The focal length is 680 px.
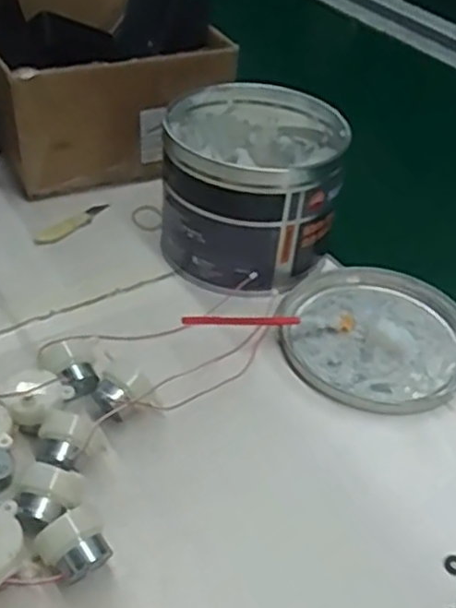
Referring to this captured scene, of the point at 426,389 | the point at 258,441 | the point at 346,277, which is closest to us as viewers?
the point at 258,441

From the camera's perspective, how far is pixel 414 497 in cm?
37.2

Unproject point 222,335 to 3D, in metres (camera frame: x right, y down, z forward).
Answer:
(-0.003, 0.021, 0.448)

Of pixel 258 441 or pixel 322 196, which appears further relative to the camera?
pixel 322 196

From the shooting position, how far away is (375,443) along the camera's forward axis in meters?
0.398

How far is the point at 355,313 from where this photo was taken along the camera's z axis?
48.5cm

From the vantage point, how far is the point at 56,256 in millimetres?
508

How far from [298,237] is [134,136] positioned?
0.605ft

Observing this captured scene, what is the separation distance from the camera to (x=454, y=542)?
35.0 centimetres

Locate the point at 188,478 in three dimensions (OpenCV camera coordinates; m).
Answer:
(-0.021, 0.095, 0.369)

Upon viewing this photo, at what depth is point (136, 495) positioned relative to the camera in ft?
1.170

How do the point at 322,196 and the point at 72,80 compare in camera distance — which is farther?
the point at 72,80

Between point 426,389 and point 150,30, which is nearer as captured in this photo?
point 426,389

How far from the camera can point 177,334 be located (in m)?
0.449

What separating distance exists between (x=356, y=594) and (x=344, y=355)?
16.3 cm

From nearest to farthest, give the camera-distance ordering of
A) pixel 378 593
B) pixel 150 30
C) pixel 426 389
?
1. pixel 378 593
2. pixel 426 389
3. pixel 150 30

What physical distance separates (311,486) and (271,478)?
2.3 centimetres

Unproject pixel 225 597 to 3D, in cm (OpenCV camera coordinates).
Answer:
(-0.1, 14.1, 32.2)

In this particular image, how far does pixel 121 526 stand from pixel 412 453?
0.172 metres

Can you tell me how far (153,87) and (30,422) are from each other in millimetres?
302

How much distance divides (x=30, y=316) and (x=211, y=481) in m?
0.173

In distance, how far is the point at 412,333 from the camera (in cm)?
47.0

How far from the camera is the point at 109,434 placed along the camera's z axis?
1.260 ft
